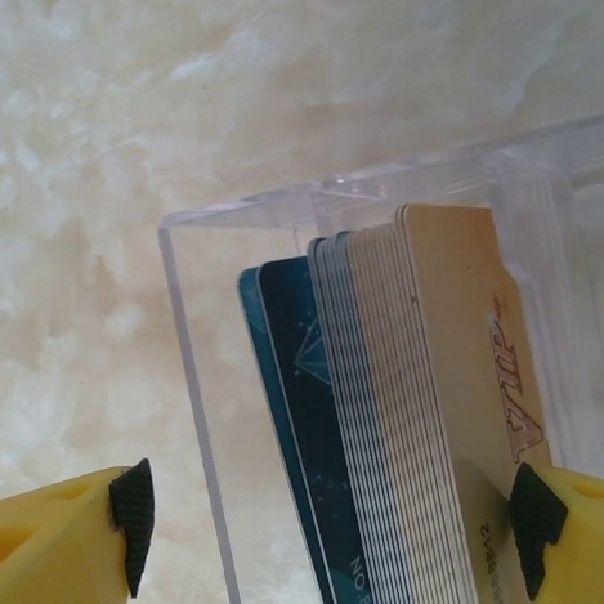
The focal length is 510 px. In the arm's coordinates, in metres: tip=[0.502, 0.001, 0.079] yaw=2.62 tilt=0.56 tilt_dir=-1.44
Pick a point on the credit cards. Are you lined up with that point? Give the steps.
Credit cards: pixel (430, 412)
Going straight down, the gripper lands at: (332, 490)
Gap right in the image: about 0.018 m
Gap up in the image: about 0.016 m
Image right, in the arm's axes = (cos(yaw), sin(yaw)) = (cos(2.62), sin(2.62)) = (-0.867, 0.498)
Image up, in the arm's axes = (-sin(yaw), cos(yaw)) = (-0.498, -0.867)
Move = gap right * image right + gap up * image up = 0.018 * (-0.867, 0.498) + 0.016 * (-0.498, -0.867) = (-0.024, -0.005) m
Target = tip + move = (0.502, 0.001) + (-0.024, -0.005) = (0.478, -0.004) m
Length of the move = sqrt((-0.024)^2 + (-0.005)^2) = 0.025 m
Lined up (within 0.02 m)? 0.025 >= 0.02, so no
